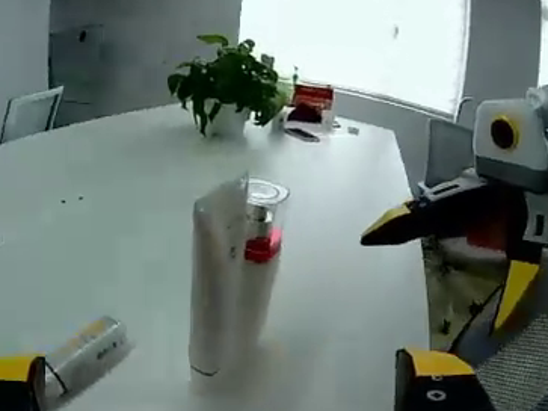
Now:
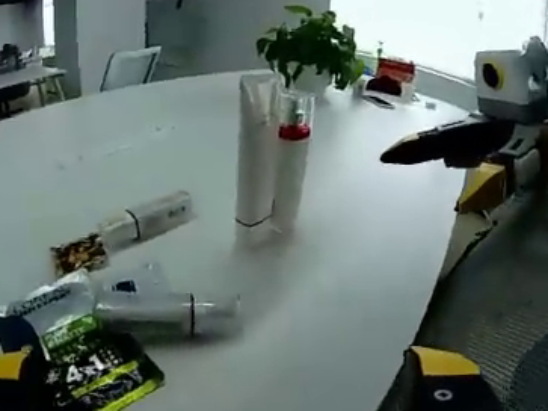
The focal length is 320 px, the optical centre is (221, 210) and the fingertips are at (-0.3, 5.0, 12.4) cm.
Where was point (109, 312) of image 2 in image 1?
out of view
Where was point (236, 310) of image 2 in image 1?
out of view
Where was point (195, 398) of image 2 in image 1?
out of view
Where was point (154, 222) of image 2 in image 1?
[81, 371]
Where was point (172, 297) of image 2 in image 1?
out of view
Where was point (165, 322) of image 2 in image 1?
out of view
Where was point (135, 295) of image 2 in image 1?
out of view
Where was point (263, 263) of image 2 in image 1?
out of view
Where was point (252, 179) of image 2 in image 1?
[214, 323]
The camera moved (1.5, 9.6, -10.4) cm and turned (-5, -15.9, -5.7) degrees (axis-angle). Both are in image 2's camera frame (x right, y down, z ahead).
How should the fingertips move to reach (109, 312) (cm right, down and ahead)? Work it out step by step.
Match in image 1: out of view, so can't triangulate
Depth by eye ≈ 23.9 cm
Right of the camera ≈ -9.1 cm
Down from the camera ≈ 8.3 cm
From the fingertips = (right, down, depth) - fingertips = (-9.1, 8.3, 23.9) - (-0.3, 5.0, 12.4) = (-8.8, 3.3, 11.5) cm
Between the fingers? no
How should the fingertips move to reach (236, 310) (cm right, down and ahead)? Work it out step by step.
Match in image 1: out of view, so can't triangulate
Depth by eye ≈ 26.5 cm
Right of the camera ≈ 1.3 cm
Down from the camera ≈ 8.6 cm
From the fingertips = (right, down, depth) - fingertips = (1.3, 8.6, 26.5) - (-0.3, 5.0, 12.4) = (1.6, 3.6, 14.1) cm
Between the fingers? no
